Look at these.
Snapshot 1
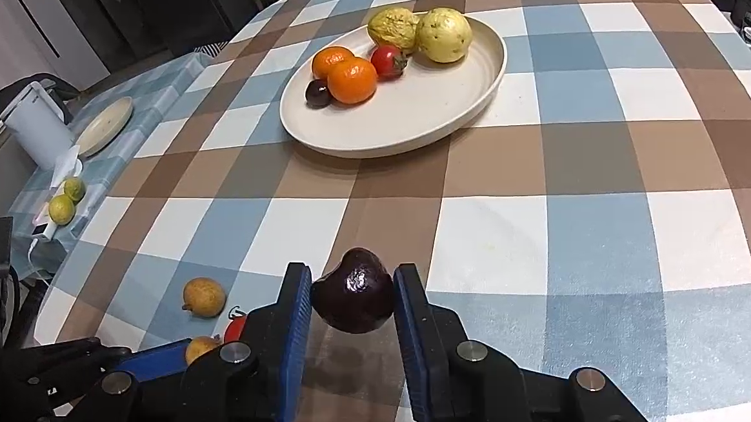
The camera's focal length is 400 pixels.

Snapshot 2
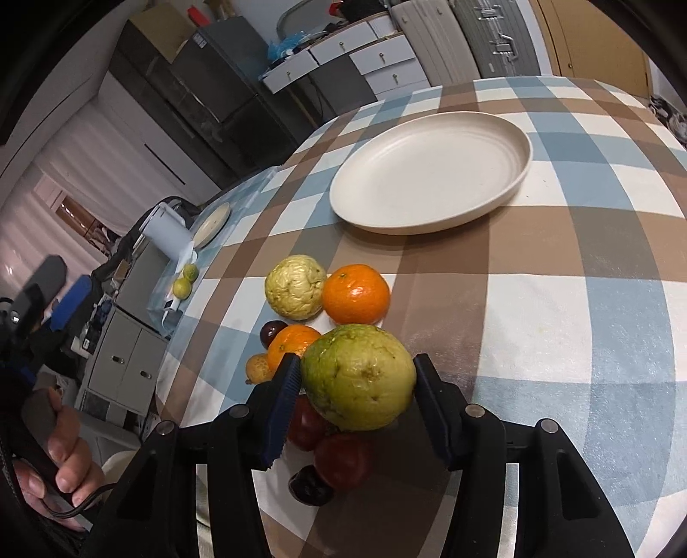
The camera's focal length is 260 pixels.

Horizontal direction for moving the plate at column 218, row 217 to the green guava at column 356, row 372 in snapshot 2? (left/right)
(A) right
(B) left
A
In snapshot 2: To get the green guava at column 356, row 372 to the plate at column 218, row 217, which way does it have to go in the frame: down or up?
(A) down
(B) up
B
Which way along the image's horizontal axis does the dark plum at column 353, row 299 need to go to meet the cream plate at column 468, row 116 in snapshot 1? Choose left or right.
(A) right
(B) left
A
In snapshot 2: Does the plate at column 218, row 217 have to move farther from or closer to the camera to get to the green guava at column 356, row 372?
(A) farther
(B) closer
B
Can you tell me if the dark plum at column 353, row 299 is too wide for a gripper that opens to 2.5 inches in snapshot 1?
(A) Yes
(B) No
B
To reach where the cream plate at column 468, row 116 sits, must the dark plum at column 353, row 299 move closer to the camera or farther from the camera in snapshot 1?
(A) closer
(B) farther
B
